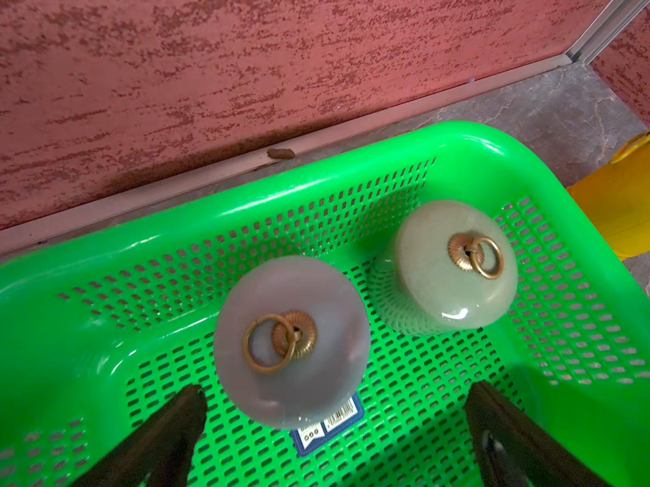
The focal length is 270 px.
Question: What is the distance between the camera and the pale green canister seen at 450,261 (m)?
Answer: about 0.16m

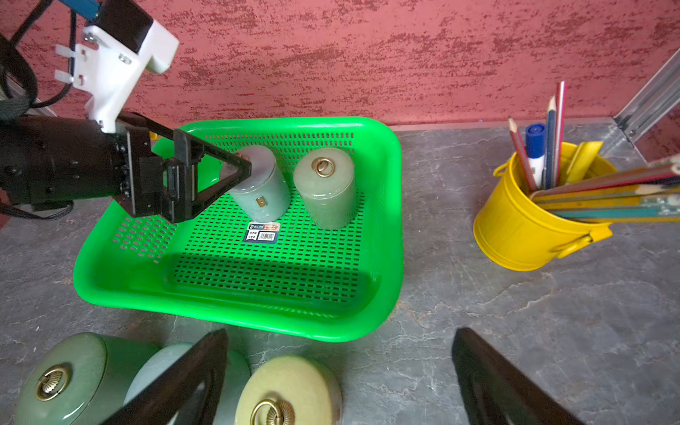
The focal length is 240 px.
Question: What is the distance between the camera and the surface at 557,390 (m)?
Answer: about 0.24m

